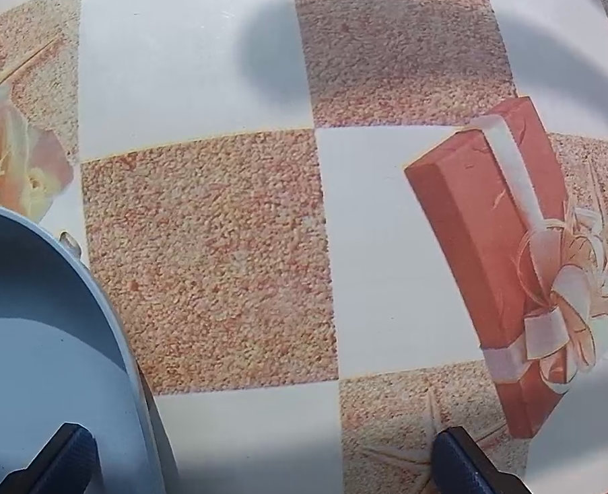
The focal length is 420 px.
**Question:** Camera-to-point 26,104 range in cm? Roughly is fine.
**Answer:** 13 centimeters

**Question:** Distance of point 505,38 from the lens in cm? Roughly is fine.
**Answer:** 14 centimeters

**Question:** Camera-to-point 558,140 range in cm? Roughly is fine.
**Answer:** 14 centimeters

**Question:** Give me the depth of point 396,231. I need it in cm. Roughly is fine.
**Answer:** 14 centimeters

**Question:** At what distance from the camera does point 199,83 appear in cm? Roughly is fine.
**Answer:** 13 centimeters

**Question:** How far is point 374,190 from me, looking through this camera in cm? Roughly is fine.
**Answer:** 13 centimeters

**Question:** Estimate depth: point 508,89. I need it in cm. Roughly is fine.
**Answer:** 14 centimeters

